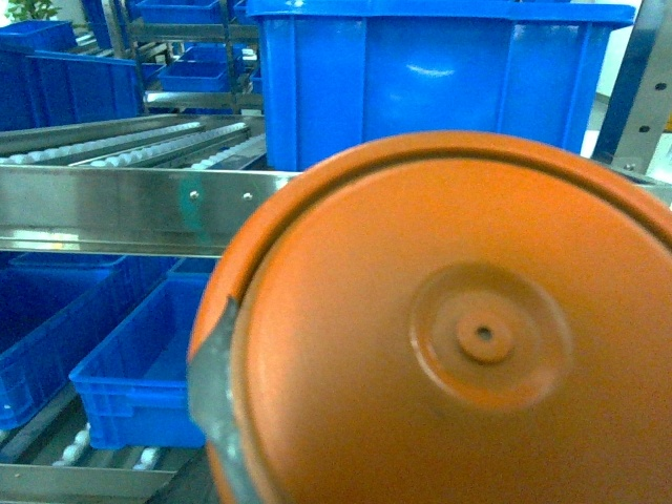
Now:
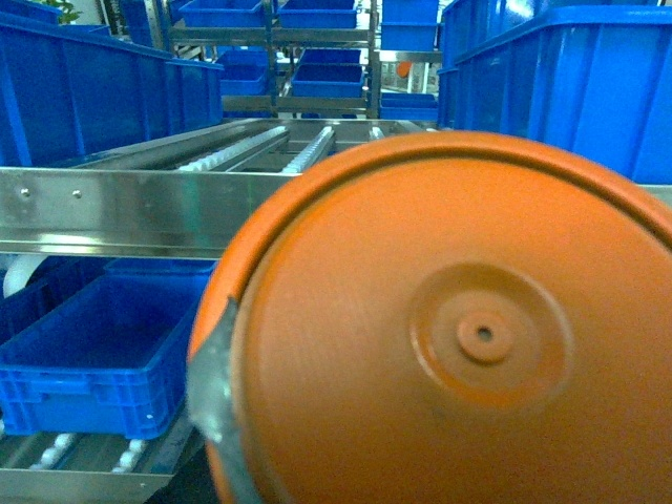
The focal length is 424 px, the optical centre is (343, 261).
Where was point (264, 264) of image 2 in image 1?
moved
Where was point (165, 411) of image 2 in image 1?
[28, 401]
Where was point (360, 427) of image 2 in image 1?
moved
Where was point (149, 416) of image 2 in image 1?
[7, 406]
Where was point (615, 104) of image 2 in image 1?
[331, 96]
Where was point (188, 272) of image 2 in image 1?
[91, 266]
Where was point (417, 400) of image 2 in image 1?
moved
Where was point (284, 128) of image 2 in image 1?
[197, 124]
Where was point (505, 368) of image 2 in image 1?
moved
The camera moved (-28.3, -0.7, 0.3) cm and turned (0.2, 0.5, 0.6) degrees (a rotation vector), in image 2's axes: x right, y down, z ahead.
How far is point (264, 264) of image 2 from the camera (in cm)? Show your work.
Match in image 1: it moved, so can't triangulate
Depth ≈ 10.6 cm
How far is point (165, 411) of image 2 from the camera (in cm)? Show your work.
Match in image 1: (28, 401)
Lens distortion: small
Corrected for the turn = (28, 401) rotated by (-0.2, -0.5, -0.6) degrees = (23, 407)
Parallax in x = 23 - 165 = -142 px
Pixels from centre = 23 - 343 = -320 px
Depth = (focal length · move right - pixels from centre · move ahead) / parallax = (424 · (-28.3) - (-320) · 0.3) / (-142) = (-11999.2 - (-96)) / (-142) = -11903.2 / (-142) = 83.8 cm
